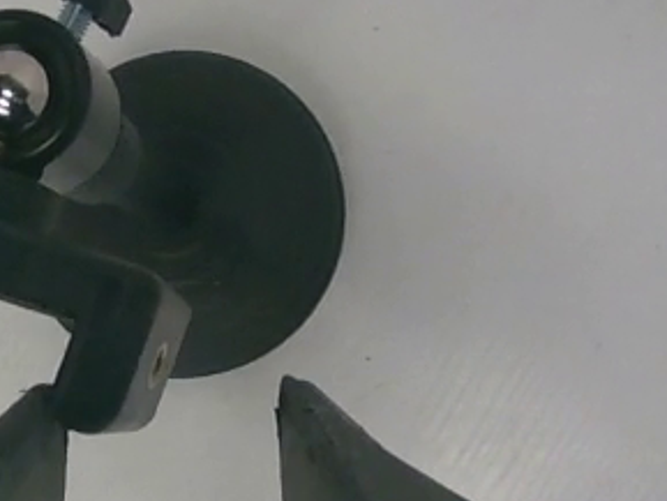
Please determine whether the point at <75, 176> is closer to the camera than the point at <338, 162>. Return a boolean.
true
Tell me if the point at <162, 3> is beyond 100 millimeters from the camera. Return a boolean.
true
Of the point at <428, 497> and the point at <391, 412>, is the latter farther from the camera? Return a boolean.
true
